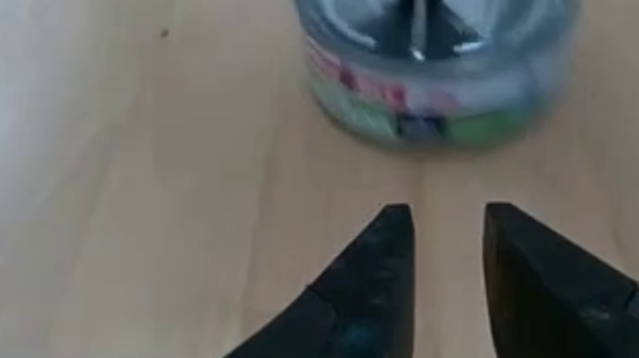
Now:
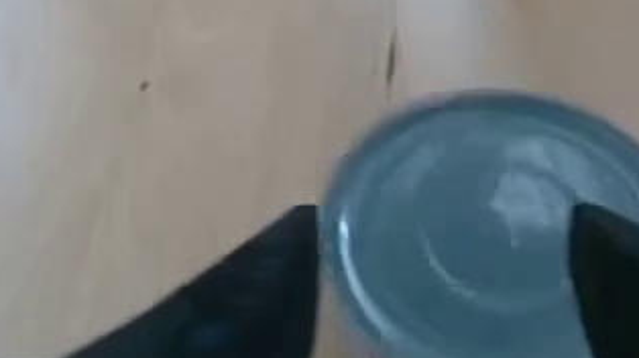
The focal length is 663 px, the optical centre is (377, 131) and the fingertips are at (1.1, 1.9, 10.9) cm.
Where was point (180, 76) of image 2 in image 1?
[195, 24]
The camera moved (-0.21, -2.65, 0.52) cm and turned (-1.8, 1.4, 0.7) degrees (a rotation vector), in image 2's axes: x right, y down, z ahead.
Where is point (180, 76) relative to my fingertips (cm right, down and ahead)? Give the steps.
Same point in image 1: (195, 24)
Lens distortion: small
With the camera's turn undone = (195, 24) rotated by (1.8, -1.4, -0.7) degrees = (175, 4)
Shift in y = 4 - 76 = -72 px
Pixels from centre = 4 - 131 = -127 px
Depth = (focal length · move down - pixels from centre · move ahead) / shift = (663 · (-2.65) - (-127) · 0.52) / (-72) = (-1756.95 - (-66.04)) / (-72) = -1690.91 / (-72) = 23.5 cm
Right of the camera = (x - centre x) · depth / focal length = (180 - 377) · 23.5 / 663 = -7.0 cm
Down from the camera = (y - centre y) · depth / focal length = (76 - 131) · 23.5 / 663 = -1.9 cm
From the fingertips = (right, down, depth) - fingertips = (-7.0, -1.9, 23.5) - (1.1, 1.9, 10.9) = (-8.1, -3.8, 12.6) cm
Between the fingers? no
